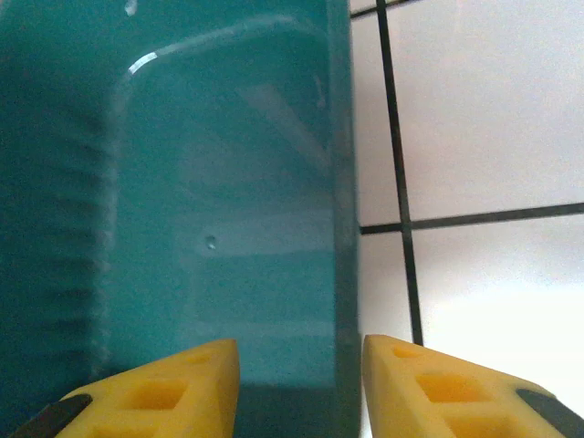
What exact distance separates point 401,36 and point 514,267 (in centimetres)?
10.6

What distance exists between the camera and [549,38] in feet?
0.436

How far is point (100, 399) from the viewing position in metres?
0.061

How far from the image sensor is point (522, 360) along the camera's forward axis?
124 millimetres

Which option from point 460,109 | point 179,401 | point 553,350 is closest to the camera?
point 179,401

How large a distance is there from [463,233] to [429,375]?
3.20 inches

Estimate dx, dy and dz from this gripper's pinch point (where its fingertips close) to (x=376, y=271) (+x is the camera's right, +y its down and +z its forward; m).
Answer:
(0.032, -0.015, 0.054)

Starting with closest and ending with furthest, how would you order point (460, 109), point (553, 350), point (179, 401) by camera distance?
point (179, 401), point (553, 350), point (460, 109)

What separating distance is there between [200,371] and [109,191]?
0.570ft

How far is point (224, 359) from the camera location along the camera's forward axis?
77 mm

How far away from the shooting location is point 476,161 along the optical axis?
0.137 metres

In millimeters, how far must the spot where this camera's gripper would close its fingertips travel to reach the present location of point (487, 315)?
78

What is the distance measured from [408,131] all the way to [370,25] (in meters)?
0.054

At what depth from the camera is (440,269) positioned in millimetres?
138

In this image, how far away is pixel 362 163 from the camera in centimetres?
15.4

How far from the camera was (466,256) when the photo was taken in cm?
13.5

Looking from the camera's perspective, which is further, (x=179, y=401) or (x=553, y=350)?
(x=553, y=350)

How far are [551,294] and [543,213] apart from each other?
2.8 cm

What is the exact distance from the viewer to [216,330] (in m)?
0.170

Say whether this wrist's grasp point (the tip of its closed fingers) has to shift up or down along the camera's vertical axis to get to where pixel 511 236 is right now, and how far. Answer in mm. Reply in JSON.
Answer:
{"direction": "up", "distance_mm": 29}

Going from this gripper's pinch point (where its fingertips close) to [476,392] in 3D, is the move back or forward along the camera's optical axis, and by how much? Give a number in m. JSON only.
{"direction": "back", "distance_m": 0.028}

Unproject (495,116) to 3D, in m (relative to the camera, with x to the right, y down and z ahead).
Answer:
(0.078, -0.041, 0.136)

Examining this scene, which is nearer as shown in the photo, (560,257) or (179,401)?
(179,401)

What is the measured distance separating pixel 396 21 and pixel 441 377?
148 millimetres

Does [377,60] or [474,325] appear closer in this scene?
[474,325]

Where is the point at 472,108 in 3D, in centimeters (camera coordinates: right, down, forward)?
(7.1, -4.5, 14.0)

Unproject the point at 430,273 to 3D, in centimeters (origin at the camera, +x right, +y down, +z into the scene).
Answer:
(5.4, 1.9, 13.9)
